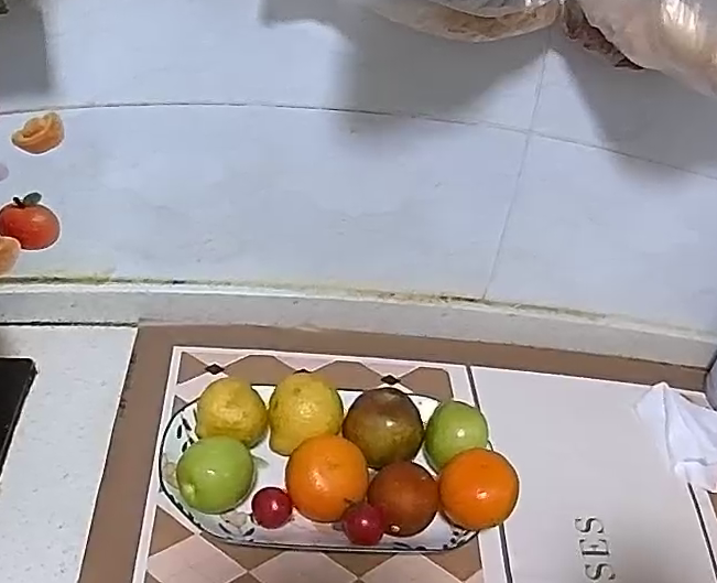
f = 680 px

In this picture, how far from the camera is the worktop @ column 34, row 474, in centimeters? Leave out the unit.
49

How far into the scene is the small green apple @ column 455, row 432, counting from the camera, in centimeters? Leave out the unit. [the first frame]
52

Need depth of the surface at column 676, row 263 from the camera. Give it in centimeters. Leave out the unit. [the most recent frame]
66

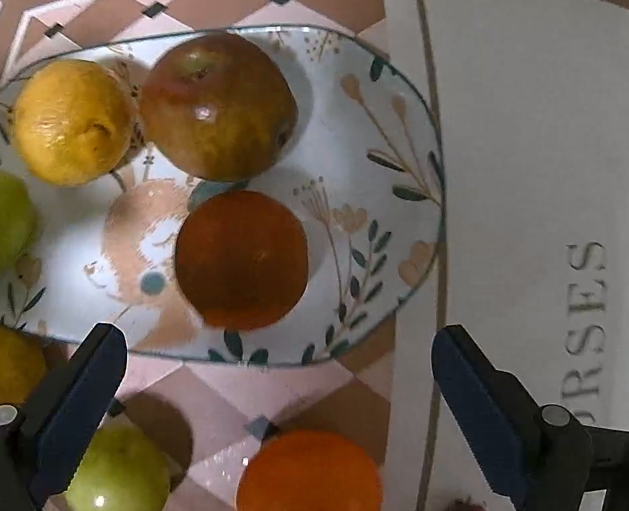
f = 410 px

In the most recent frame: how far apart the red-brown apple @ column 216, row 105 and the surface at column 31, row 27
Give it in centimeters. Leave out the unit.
22

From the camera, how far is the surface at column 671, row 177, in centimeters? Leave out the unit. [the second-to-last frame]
60

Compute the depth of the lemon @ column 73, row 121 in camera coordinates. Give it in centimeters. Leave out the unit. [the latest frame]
14

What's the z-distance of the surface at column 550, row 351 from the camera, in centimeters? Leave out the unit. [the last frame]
19

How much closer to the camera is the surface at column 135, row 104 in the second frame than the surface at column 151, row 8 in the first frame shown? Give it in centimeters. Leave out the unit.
28

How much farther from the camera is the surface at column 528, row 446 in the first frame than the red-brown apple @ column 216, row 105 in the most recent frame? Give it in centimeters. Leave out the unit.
46

